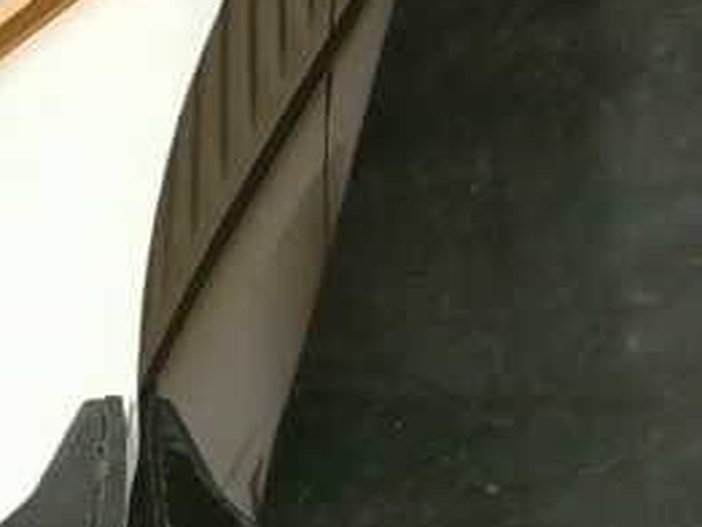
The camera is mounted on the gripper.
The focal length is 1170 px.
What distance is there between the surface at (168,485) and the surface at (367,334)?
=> about 17.3 centimetres
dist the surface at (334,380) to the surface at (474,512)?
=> about 5.2 centimetres
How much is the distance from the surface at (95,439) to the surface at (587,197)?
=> about 15.6 centimetres
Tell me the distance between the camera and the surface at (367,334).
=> about 27.8 centimetres
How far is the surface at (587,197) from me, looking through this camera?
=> about 25.3 centimetres
